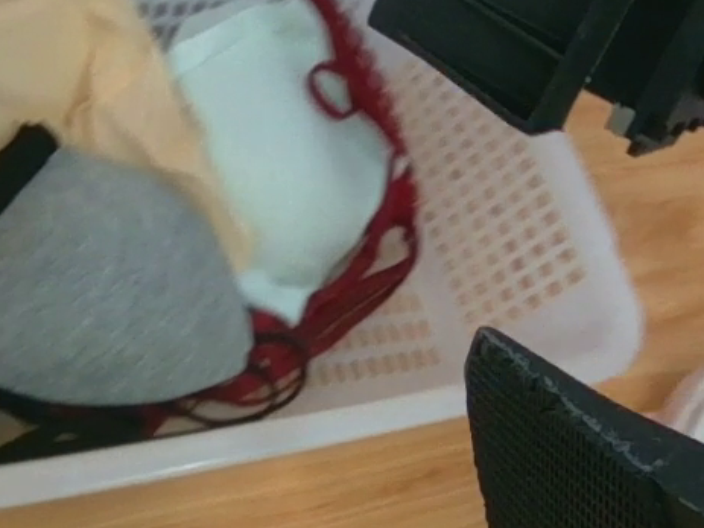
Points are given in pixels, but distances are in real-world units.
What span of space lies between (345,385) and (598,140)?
275 mm

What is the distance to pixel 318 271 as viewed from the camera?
20.05 inches

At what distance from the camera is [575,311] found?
1.583 feet

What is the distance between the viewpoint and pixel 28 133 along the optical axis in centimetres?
44.0

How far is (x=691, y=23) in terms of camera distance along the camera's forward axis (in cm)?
29.0

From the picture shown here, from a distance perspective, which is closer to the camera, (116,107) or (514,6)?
(514,6)

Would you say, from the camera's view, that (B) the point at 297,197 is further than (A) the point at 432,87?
No

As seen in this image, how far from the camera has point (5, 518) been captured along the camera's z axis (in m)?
0.420

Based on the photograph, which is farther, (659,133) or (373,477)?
(373,477)

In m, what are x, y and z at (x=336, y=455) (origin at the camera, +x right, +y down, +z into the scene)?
(-0.009, 0.095, 0.497)

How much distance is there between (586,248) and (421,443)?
0.129 meters

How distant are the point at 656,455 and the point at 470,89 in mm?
226

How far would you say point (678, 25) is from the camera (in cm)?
29.2

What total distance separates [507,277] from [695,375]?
5.80 inches

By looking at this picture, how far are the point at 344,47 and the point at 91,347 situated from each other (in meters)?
0.222

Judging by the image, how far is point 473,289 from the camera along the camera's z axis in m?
0.536

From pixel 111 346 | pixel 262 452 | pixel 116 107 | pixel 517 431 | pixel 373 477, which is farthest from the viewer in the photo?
pixel 373 477

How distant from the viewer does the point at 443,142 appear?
0.552 m

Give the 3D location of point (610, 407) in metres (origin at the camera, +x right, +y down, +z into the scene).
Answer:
(0.029, 0.016, 0.119)

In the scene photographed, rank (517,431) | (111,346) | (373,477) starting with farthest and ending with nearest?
1. (373,477)
2. (111,346)
3. (517,431)

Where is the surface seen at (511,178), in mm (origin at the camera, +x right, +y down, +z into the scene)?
(79, -44, 515)

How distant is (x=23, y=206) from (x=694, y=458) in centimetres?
36.9

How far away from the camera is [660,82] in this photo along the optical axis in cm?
30.1
